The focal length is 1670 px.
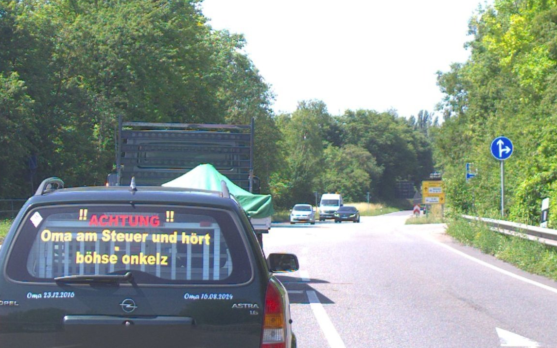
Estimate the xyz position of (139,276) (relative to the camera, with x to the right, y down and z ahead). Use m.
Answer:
(-0.70, 0.51, 8.30)

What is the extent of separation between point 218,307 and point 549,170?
37.1 metres

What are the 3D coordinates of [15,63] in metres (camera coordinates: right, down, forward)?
(-12.11, -5.05, 76.37)

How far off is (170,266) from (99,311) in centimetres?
40

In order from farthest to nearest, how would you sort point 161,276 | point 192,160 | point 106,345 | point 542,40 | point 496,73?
1. point 496,73
2. point 542,40
3. point 192,160
4. point 161,276
5. point 106,345

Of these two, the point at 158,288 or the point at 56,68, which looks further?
the point at 56,68

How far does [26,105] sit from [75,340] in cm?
6761

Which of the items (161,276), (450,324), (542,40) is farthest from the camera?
(542,40)

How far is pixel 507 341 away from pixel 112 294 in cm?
894

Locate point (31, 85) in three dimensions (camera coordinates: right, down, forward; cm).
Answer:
(-1101, -392, 7402)

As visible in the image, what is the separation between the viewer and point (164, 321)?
7.85m

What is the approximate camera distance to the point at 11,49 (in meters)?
76.1

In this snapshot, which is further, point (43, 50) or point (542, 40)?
point (43, 50)

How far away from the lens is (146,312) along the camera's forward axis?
308 inches

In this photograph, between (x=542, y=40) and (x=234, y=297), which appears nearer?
(x=234, y=297)

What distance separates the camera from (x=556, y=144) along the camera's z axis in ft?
146

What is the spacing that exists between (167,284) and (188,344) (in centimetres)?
56

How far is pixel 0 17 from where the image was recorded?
252 ft

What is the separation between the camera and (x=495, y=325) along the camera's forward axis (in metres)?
18.1

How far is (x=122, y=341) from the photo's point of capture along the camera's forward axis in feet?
25.6

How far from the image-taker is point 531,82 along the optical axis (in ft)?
206

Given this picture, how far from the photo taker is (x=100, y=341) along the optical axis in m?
7.86

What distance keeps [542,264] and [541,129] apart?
2399 centimetres
